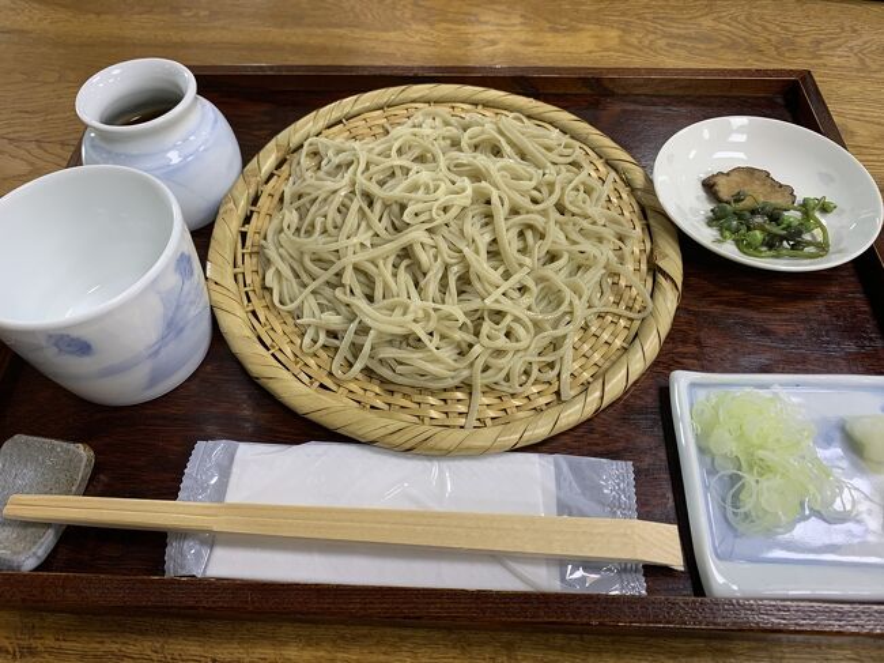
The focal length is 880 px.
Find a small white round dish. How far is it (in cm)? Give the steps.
Pixel: (785, 165)
Edge pixels: (657, 157), (880, 208)
Size in the image = √((880 − 657)² + (208 − 157)²) = 229 px
Real size ≈ 10.6 cm
Distance from the camera = focal length × real size / size in the image = 880 × 10.6 / 229 = 40.7 cm
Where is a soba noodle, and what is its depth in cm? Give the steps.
Pixel: (450, 253)
Edge pixels: (263, 245), (633, 262)
Size in the image = √((633 − 263)² + (262 − 245)²) = 370 px
Real size ≈ 15.5 cm
Distance from the camera = focal length × real size / size in the image = 880 × 15.5 / 370 = 36.9 cm
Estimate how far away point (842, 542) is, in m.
0.309
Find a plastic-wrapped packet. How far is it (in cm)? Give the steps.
Pixel: (399, 490)
Edge pixels: (178, 498), (635, 515)
Size in the image = √((635 − 178)² + (515 − 498)²) = 457 px
Real size ≈ 16.6 cm
Distance from the camera = focal length × real size / size in the image = 880 × 16.6 / 457 = 32.0 cm
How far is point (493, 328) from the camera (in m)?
0.352
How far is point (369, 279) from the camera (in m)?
0.367
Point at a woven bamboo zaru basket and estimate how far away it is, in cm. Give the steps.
Pixel: (423, 407)
Edge pixels: (207, 272), (672, 313)
Size in the image = √((672 − 207)² + (313 − 272)²) = 467 px
Real size ≈ 18.8 cm
Distance from the camera = focal length × real size / size in the image = 880 × 18.8 / 467 = 35.4 cm
